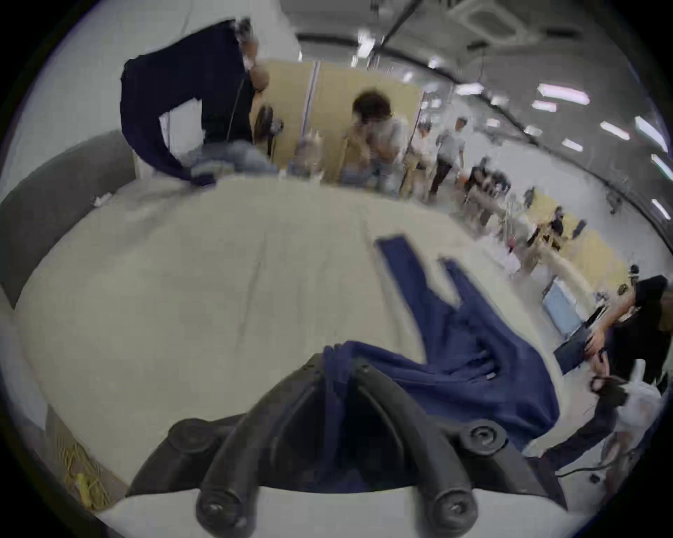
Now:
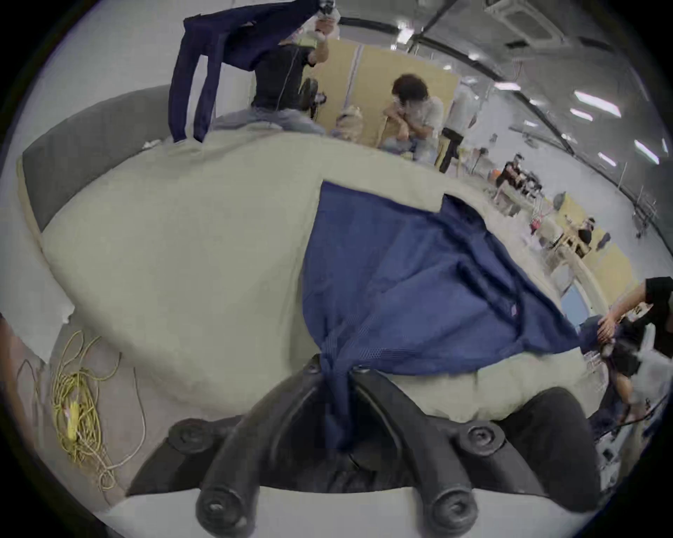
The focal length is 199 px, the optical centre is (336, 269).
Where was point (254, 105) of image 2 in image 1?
[206, 142]
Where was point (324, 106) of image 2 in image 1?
[281, 134]
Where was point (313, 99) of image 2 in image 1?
[269, 129]
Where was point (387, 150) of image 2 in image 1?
[348, 181]
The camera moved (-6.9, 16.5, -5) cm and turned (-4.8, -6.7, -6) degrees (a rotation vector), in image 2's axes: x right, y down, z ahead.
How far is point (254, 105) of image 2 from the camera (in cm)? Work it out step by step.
Same point in image 1: (206, 142)
Lens distortion: too large to triangulate
Depth ≈ 98.6 cm
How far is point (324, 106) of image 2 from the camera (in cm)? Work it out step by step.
Same point in image 1: (281, 134)
Lens distortion: too large to triangulate
Depth ≈ 151.8 cm
